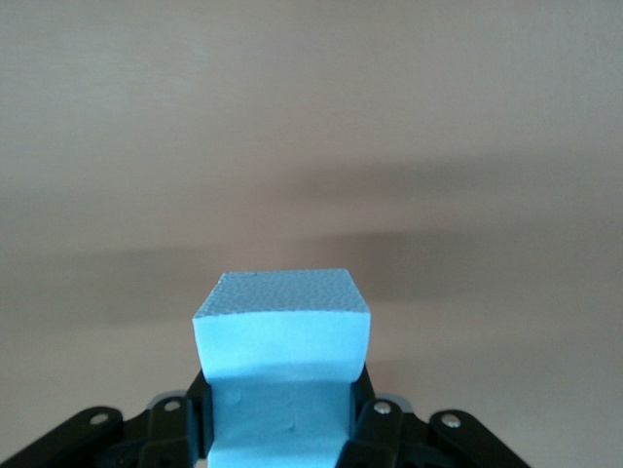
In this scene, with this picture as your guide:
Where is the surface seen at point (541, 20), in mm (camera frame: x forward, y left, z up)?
(285, -174, 164)

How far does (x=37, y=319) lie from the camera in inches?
12.94

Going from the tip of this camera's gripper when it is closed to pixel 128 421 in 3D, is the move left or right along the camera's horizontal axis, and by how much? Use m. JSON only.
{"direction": "left", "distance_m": 0.046}

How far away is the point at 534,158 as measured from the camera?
0.317 metres

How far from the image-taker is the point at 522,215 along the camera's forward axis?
0.333m

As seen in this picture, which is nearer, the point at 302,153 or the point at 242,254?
the point at 302,153

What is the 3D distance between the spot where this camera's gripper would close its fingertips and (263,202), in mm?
175

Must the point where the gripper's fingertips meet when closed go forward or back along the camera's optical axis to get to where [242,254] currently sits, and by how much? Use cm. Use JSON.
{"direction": "forward", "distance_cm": 16.1}

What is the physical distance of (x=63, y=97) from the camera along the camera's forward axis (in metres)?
0.276

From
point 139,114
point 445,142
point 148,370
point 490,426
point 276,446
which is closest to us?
point 276,446

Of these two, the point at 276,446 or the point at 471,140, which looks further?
the point at 471,140

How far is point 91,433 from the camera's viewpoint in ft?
0.331

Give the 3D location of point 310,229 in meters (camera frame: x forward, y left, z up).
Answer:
(0.322, 0.003, 0.005)

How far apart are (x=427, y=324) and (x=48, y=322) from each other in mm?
346

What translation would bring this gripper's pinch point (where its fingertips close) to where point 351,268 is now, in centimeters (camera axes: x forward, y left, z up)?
(17.3, -4.5, 3.0)

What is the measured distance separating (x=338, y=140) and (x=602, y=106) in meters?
0.221

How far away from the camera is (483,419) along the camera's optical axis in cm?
40.3

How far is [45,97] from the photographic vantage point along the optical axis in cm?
27.5

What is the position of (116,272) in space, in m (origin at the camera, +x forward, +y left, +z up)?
(0.321, 0.169, -0.032)

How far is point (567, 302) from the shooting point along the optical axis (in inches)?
14.35

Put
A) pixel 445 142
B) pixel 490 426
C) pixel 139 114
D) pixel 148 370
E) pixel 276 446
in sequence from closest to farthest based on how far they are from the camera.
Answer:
pixel 276 446, pixel 139 114, pixel 445 142, pixel 148 370, pixel 490 426

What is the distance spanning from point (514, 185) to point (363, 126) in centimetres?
14.3

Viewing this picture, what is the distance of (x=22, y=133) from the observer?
11.08 inches

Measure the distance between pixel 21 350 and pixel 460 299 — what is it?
405mm

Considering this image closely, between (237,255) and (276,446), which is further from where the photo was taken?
(237,255)

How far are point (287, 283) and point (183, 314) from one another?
0.210 m

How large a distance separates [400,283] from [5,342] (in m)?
0.359
